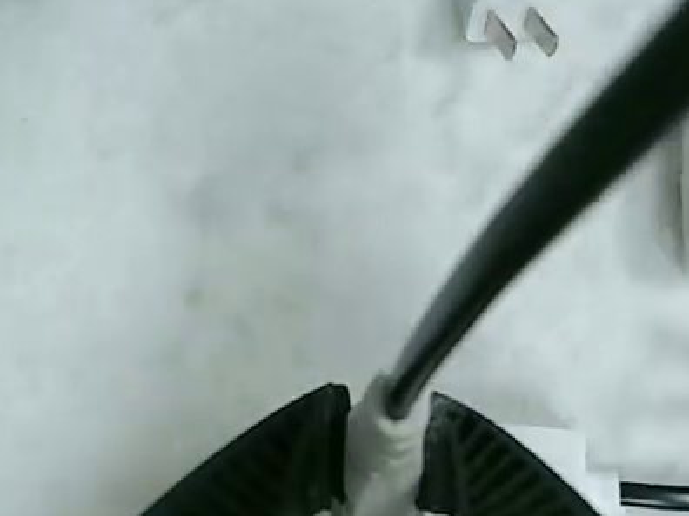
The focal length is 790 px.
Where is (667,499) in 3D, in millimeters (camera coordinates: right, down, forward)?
(72, 54, 171)

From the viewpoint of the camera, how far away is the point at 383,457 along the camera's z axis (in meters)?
0.122

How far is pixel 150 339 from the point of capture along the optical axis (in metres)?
0.209

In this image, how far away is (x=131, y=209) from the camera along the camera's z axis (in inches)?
9.00

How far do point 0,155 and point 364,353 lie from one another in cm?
12.7

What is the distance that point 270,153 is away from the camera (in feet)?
0.760

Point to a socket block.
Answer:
(552,459)

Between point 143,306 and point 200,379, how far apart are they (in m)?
0.027

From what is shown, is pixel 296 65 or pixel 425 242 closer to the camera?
pixel 425 242

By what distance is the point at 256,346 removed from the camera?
204 mm

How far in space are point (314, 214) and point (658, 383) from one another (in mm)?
100

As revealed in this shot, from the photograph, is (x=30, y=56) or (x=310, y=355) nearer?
(x=310, y=355)

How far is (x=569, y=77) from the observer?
0.739 feet

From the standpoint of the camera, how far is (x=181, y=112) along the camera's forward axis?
24.3 cm

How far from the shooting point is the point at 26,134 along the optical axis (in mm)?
246

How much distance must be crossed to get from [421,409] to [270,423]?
0.081ft

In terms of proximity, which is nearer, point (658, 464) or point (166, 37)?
point (658, 464)

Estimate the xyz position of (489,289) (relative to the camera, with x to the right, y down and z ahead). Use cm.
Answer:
(1.5, 0.3, 8.0)
